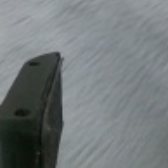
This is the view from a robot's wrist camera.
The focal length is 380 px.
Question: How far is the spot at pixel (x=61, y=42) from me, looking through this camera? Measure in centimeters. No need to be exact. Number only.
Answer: 19

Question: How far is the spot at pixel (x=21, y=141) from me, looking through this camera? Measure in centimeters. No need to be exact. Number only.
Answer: 7

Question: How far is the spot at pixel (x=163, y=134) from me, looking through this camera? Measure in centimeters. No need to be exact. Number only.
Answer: 16

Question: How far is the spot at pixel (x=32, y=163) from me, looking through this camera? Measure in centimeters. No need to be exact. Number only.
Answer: 7

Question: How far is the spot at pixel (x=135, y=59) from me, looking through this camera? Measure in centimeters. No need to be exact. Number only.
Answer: 18

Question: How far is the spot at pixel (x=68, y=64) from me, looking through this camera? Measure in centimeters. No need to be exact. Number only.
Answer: 18

